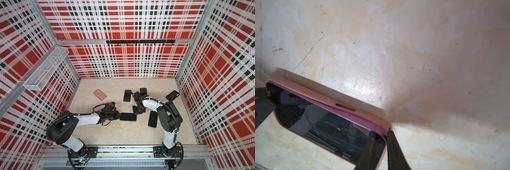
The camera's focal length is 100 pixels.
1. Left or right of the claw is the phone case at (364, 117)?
Left.
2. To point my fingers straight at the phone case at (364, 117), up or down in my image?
Up.
